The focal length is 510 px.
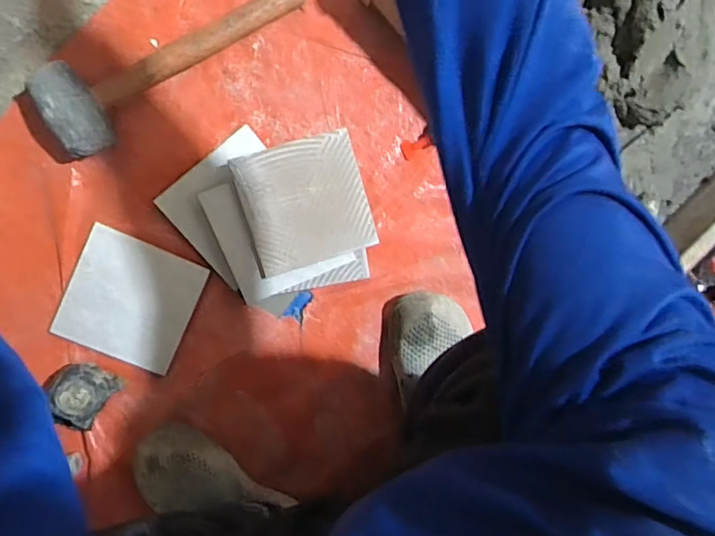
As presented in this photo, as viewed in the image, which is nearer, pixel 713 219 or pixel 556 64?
pixel 556 64

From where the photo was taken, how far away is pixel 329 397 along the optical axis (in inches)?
27.40

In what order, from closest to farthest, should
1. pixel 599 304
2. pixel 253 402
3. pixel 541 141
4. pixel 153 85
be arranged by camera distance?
pixel 599 304
pixel 541 141
pixel 153 85
pixel 253 402

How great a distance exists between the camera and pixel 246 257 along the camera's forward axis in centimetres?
63.8

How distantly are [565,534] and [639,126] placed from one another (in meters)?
0.630

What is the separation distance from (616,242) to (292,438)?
56.5cm

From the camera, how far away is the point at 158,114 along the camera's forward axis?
629 millimetres

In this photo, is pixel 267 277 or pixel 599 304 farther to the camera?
pixel 267 277

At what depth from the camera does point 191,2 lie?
0.629 metres

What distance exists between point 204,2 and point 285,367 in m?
0.468

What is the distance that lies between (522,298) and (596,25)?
0.544m

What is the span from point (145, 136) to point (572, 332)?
56.8 cm

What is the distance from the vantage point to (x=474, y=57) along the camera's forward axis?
0.869 ft

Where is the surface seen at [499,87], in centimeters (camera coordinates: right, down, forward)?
(7.3, -9.3, 26.5)

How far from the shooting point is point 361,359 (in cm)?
69.4

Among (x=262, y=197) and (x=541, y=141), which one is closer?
(x=541, y=141)

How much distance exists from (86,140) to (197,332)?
0.858ft

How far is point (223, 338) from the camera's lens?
2.200 feet

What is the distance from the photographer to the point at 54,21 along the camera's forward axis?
1.954 feet

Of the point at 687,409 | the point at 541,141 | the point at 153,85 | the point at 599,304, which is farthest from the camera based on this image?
the point at 153,85

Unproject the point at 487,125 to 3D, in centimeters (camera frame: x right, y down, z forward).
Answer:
(6.8, -7.5, 27.0)

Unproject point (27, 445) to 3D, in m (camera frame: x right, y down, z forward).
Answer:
(-0.177, 0.095, 0.274)

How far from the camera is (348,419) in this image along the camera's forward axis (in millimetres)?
702
